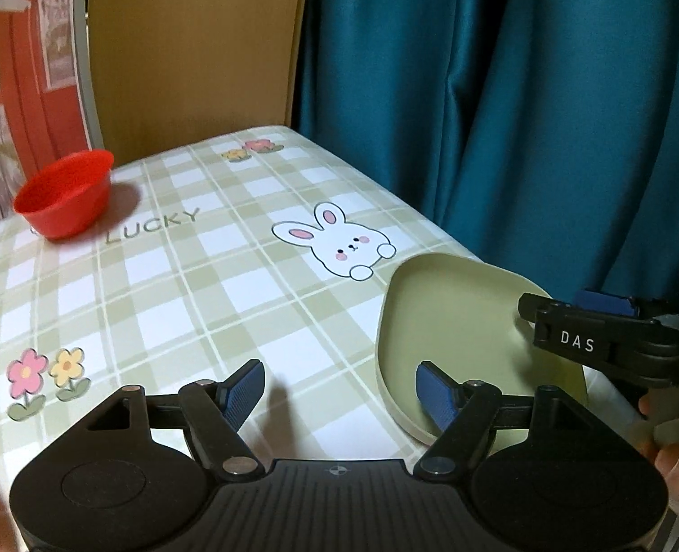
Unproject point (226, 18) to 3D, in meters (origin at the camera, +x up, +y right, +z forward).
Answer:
(0.304, -0.133, 0.294)

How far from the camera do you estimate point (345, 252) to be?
29.5cm

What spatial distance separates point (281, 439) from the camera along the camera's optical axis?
6.57 inches

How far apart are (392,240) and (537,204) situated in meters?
0.20

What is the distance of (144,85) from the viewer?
0.30 metres

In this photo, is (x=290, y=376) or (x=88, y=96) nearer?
(x=290, y=376)

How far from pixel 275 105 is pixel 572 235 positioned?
0.43 m

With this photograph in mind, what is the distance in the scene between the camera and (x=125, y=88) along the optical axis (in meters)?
0.29

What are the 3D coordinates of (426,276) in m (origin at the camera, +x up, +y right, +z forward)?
(0.000, 0.058, 0.224)

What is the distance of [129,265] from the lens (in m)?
0.25

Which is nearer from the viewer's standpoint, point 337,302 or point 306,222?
point 337,302

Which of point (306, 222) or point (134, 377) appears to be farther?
point (306, 222)

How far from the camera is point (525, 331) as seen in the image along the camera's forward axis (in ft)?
0.67

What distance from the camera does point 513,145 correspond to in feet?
1.14

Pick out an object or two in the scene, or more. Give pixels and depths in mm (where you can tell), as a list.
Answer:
- red bowl [64, 194]
- checked tablecloth [175, 271]: 252 mm

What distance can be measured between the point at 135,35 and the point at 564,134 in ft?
1.64

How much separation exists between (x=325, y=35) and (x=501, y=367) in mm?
435

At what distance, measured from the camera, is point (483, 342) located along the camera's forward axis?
20.6cm
